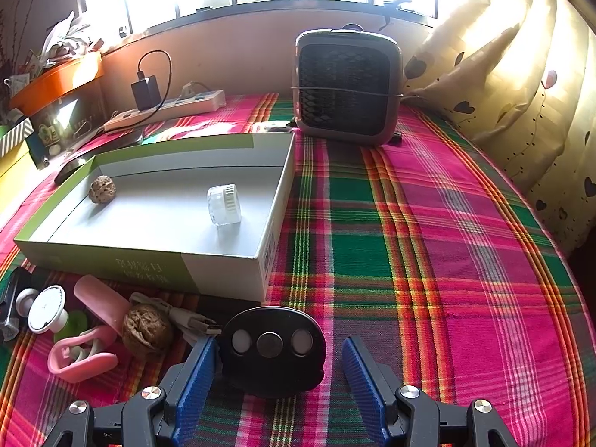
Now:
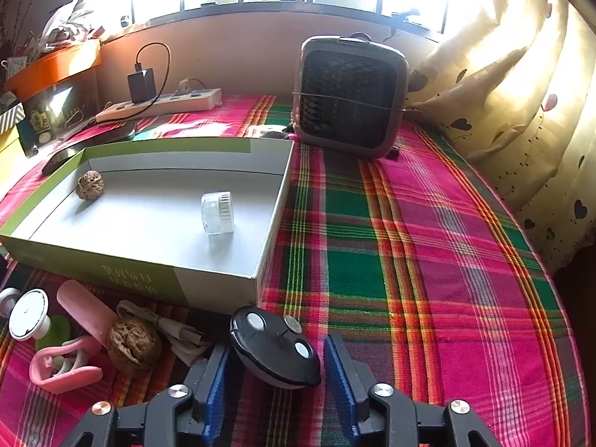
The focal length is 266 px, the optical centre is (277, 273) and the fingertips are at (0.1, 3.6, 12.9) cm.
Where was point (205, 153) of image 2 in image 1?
[210, 151]
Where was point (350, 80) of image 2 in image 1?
[345, 70]
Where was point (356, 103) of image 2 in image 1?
[353, 92]
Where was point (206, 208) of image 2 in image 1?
[212, 200]
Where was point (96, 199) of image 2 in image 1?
[108, 202]
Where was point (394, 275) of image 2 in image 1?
[399, 255]
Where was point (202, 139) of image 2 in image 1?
[206, 138]
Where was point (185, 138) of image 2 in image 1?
[190, 138]
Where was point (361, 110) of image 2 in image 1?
[359, 99]
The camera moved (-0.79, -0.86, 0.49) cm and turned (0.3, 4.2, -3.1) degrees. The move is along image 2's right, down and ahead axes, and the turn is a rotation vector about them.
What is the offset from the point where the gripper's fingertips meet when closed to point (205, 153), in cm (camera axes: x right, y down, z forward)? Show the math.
In image 1: (210, 151)
Lens distortion: too large to triangulate
Depth ≈ 21.6 cm
Right of the camera ≈ -6.5 cm
Down from the camera ≈ -10.8 cm
Offset = (right, down, depth) - fingertips = (-6.5, -10.8, 21.6) - (0.1, 3.6, 12.9) = (-6.6, -14.4, 8.7) cm
Is that point where the fingertips would close? no
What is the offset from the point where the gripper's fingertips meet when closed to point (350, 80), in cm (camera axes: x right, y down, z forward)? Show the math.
In image 1: (345, 70)
Lens distortion: too large to triangulate
Depth ≈ 20.0 cm
Right of the camera ≈ 7.1 cm
Down from the camera ≈ -18.7 cm
Offset = (right, down, depth) - fingertips = (7.1, -18.7, 20.0) - (0.1, 3.6, 12.9) = (7.0, -22.3, 7.1) cm
Is that point where the fingertips would close? no
